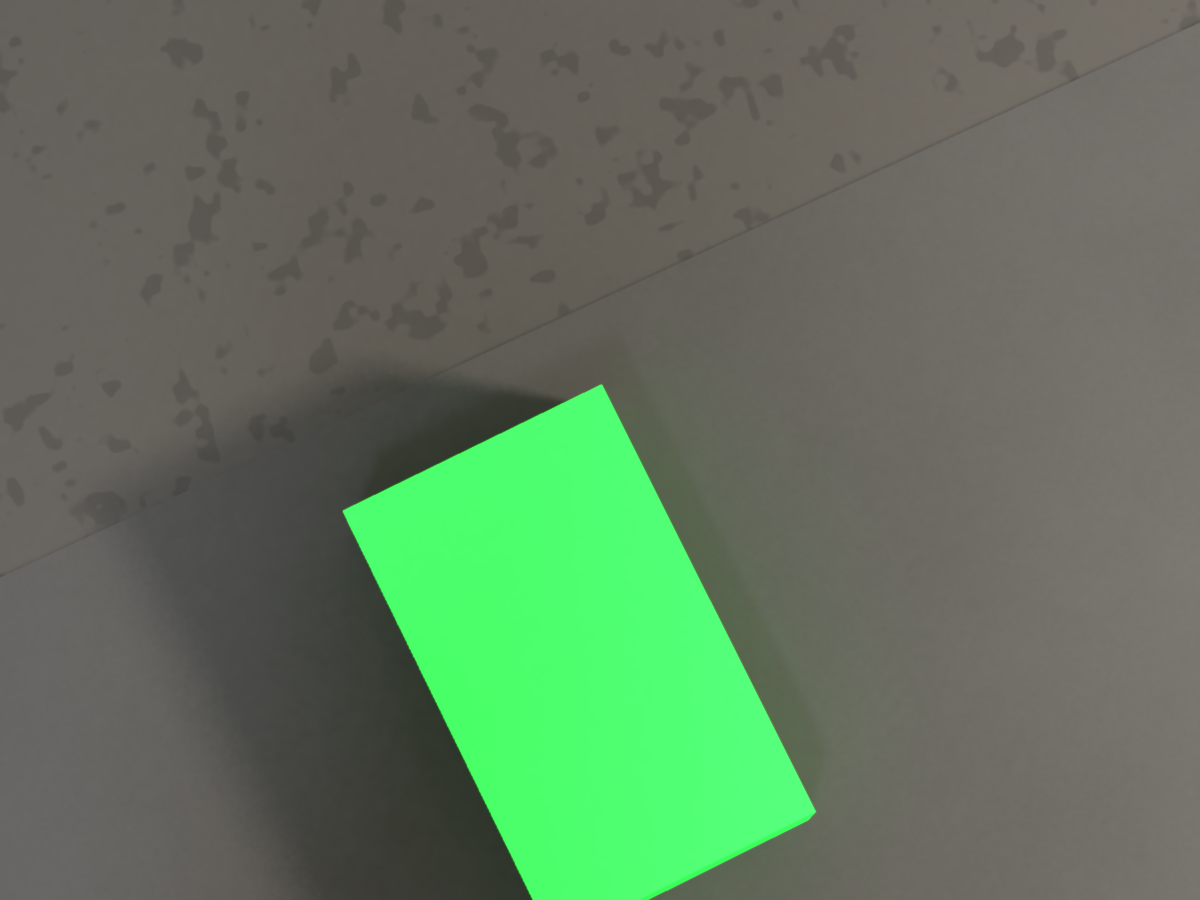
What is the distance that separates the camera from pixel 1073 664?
606mm

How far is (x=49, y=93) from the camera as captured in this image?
0.618 meters

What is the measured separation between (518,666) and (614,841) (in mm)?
28

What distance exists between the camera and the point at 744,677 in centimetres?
58.4

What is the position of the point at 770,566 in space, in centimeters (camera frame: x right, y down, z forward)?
(2.5, 1.7, 60.8)

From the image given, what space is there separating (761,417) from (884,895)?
7.3cm

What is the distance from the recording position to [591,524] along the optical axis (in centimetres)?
58.7

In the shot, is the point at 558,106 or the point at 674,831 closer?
the point at 674,831

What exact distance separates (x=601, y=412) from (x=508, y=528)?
0.070 ft

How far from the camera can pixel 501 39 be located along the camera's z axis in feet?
2.033

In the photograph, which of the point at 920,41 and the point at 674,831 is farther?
the point at 920,41

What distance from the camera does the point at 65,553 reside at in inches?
23.93

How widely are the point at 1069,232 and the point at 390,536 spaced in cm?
11.3

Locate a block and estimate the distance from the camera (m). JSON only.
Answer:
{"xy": [579, 660], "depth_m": 0.585}

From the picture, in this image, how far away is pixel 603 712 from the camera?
22.97 inches

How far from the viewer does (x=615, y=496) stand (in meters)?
0.588

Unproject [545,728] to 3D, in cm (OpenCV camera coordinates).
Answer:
(-0.8, 3.9, 58.3)
